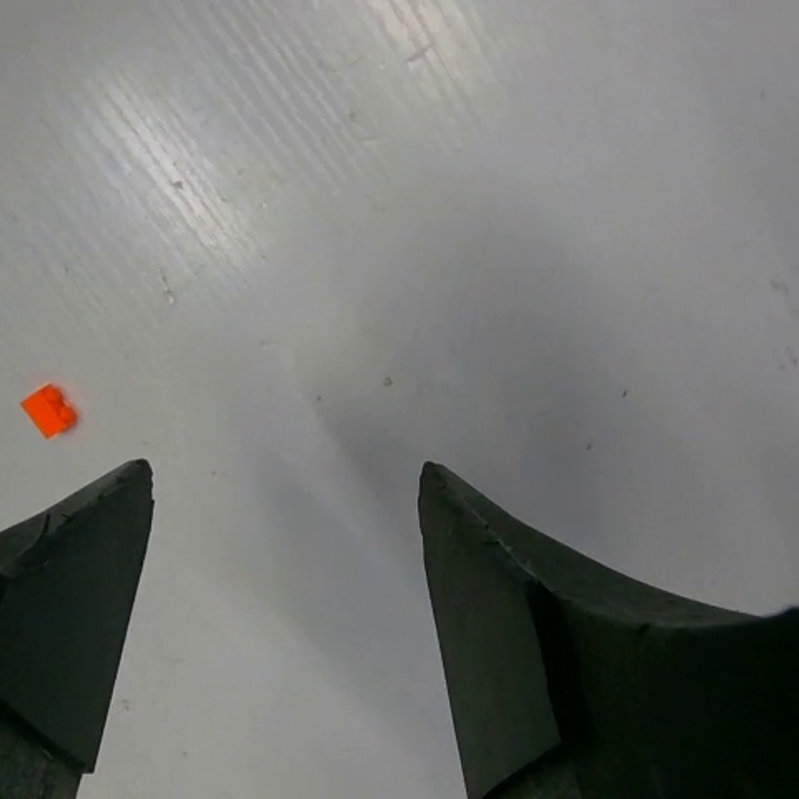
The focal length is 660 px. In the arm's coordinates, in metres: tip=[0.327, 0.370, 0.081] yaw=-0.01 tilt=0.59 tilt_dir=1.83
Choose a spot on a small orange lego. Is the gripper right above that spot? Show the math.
Small orange lego: pixel (47, 406)
Going straight down, the gripper lands at: (328, 393)
Gap right in the picture: about -0.098 m
Gap up in the picture: about -0.008 m
Picture right, in the arm's axes = (cos(yaw), sin(yaw)) = (cos(-0.01), sin(-0.01)) = (1.000, -0.010)
Picture up, in the arm's axes = (-sin(yaw), cos(yaw)) = (0.010, 1.000)
Move = gap right * picture right + gap up * picture up = -0.098 * (1.000, -0.010) + (-0.008) * (0.010, 1.000) = (-0.098, -0.007) m
Target = tip + move = (0.327, 0.370) + (-0.098, -0.007) = (0.229, 0.363) m
Distance to move = sqrt((-0.098)^2 + (-0.007)^2) = 0.098 m
Lined up (within 0.02 m)? 0.098 >= 0.02, so no
